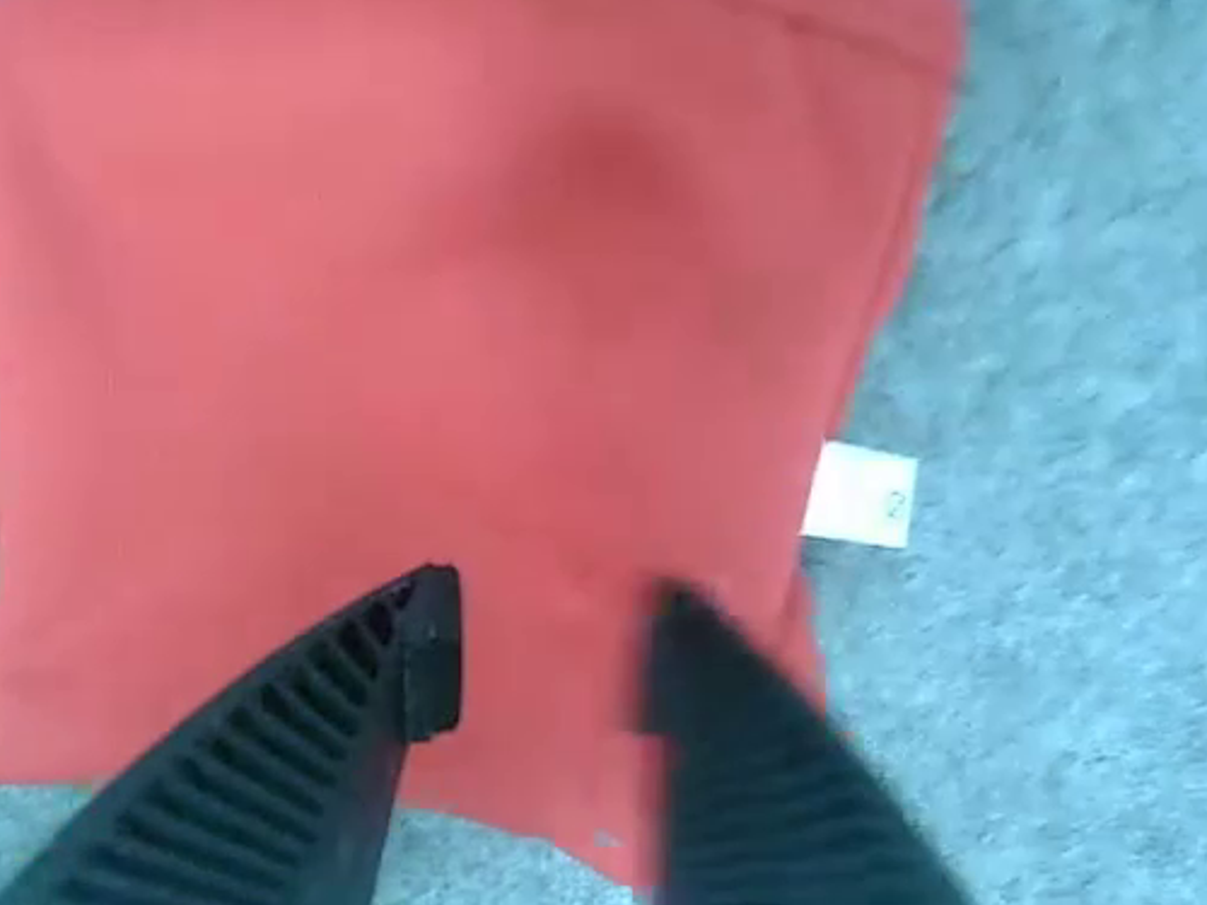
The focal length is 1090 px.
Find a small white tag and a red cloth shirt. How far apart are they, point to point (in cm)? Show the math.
Small white tag: pixel (863, 488), depth ≈ 21.2 cm
Red cloth shirt: pixel (450, 206), depth ≈ 17.9 cm
Offset in the image plane ≈ 9.2 cm
Depth offset = 21.2 - 17.9 = 3.3 cm
Straight-line distance = sqrt(offset in the image plane^2 + depth offset^2) = sqrt(9.2^2 + 3.3^2) = 9.8 cm
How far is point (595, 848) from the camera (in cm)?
22.0
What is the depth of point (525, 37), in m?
0.174
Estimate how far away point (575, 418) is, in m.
0.192
